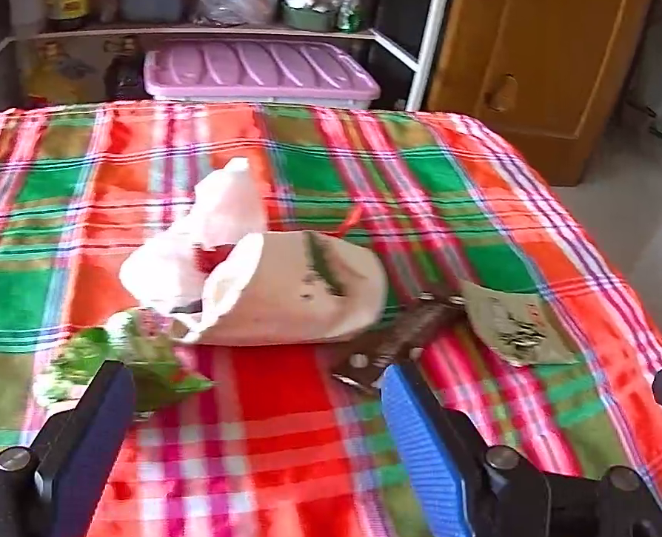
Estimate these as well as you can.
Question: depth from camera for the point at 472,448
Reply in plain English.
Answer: Roughly 83 millimetres from the viewpoint.

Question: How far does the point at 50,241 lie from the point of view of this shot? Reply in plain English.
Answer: About 229 millimetres.

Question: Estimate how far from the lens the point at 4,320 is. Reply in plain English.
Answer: Depth: 185 millimetres.

